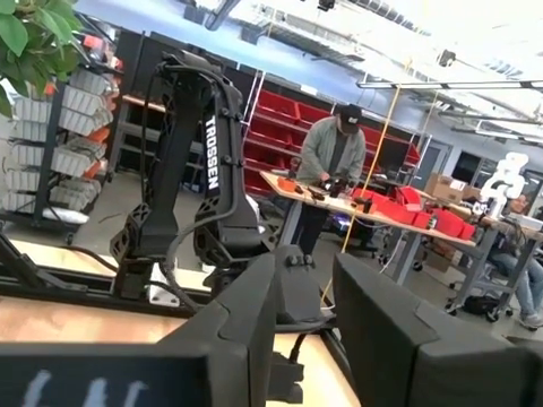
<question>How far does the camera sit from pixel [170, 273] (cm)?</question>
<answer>63.1 cm</answer>
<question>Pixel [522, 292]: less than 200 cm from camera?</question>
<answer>no</answer>
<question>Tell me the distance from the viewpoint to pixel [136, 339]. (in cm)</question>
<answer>52.3 cm</answer>
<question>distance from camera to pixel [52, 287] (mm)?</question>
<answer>541 mm</answer>
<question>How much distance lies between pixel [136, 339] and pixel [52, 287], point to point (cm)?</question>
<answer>15.1 cm</answer>
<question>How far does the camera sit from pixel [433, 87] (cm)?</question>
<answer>487.6 cm</answer>
